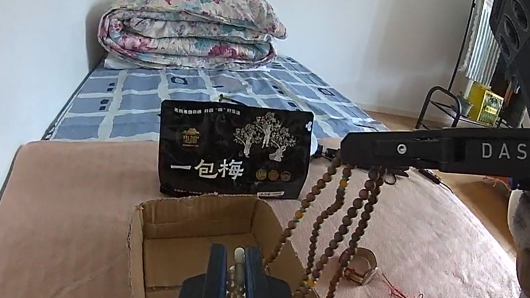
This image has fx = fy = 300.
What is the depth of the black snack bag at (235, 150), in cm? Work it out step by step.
Real span ≈ 23.4 cm
Edge pixels: (159, 147), (309, 154)
Span in pixels = √((309 - 159)² + (154 - 147)²) = 150 px
Depth = focal length × real span / span in pixels = 300 × 23.4 / 150 = 46.8 cm
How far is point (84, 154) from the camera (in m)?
0.511
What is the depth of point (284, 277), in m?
0.329
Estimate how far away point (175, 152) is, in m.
0.431
